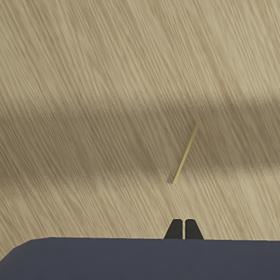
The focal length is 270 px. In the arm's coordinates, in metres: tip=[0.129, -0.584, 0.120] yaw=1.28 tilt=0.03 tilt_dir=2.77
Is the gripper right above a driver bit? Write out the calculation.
Driver bit: pixel (185, 152)
Where the gripper would land: (184, 150)
Error right in the image ≈ 0.002 m
Error up in the image ≈ -0.001 m
Image right, in the arm's axes = (cos(yaw), sin(yaw)) = (cos(1.28), sin(1.28)) = (0.287, 0.958)
Image up, in the arm's axes = (-sin(yaw), cos(yaw)) = (-0.958, 0.287)
Move = error right × image right + error up × image up = 0.002 × (0.287, 0.958) + (-0.001) × (-0.958, 0.287) = (0.002, 0.002) m
Target = tip + move = (0.129, -0.584) + (0.002, 0.002) = (0.131, -0.582) m
Length of the move = √(0.002² + 0.002²) = 0.003 m
Lined up (within 0.02 m)? 0.003 < 0.02, so yes
